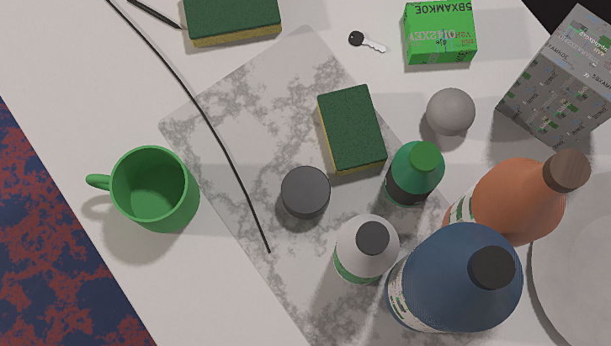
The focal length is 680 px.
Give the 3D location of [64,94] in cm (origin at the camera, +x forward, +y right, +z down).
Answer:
(83.2, -29.4, -9.5)

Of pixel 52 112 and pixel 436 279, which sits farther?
pixel 52 112

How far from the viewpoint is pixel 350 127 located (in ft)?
2.568

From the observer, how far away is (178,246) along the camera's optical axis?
31.03 inches

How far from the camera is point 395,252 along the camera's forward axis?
651 millimetres

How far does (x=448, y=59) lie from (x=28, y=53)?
51.8cm

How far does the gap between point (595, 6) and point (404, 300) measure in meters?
0.616

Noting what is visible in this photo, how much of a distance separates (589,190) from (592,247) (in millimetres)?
65

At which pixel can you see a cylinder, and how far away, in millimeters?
[305, 192], 762 millimeters

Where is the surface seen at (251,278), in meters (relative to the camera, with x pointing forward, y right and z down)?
(0.779, -0.062, 0.120)

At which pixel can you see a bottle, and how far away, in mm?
(456, 281), 501 mm

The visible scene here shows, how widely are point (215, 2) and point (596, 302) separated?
564mm

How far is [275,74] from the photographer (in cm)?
83.3

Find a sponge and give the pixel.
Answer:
[231, 7]

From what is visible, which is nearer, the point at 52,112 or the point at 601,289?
the point at 601,289

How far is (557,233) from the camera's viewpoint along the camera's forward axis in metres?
0.775

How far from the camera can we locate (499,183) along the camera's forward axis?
587 mm

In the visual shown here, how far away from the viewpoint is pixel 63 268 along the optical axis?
59.99 inches

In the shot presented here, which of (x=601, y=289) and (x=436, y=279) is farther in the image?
(x=601, y=289)

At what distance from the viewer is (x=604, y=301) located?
76.5 cm
